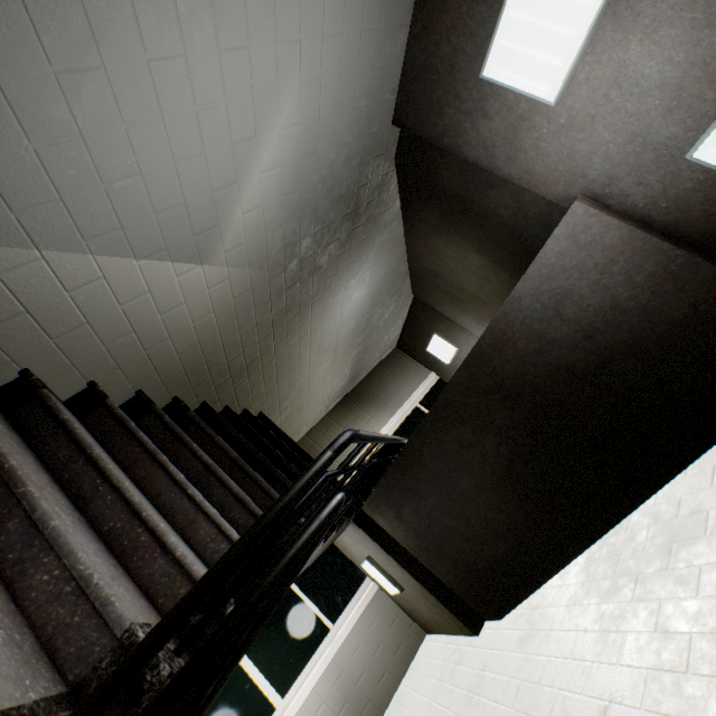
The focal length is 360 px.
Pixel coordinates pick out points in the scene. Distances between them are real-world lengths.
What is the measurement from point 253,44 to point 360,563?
483cm

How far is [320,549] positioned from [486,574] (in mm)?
1517

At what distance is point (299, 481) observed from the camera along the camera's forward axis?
106 centimetres

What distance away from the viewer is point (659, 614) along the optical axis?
68.4 inches

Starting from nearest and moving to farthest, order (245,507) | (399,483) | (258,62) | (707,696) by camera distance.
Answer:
(707,696) → (258,62) → (245,507) → (399,483)

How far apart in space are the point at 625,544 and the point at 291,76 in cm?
341

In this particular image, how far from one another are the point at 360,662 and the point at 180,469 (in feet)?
12.5

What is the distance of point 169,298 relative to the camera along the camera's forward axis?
6.95ft

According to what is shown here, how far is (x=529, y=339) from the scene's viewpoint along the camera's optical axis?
2539 mm

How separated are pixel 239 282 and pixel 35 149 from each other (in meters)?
1.30

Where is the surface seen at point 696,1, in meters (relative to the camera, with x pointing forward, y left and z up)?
(1.61, -1.52, 1.60)

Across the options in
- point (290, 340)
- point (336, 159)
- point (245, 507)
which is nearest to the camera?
point (245, 507)

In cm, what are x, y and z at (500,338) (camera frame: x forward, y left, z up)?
(263, -105, 14)

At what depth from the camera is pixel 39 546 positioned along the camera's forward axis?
1077 mm

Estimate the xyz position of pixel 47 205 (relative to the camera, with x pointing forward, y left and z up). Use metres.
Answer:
(1.40, 1.21, 0.60)

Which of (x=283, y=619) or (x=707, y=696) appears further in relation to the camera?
(x=283, y=619)

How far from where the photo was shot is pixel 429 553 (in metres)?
3.29

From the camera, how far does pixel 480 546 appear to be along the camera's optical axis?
3.04 m

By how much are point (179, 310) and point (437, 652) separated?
4.27m

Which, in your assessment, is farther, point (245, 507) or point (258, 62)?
point (245, 507)

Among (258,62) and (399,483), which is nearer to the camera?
(258,62)

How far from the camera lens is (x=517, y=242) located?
3.01 metres

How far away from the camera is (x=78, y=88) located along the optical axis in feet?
4.17
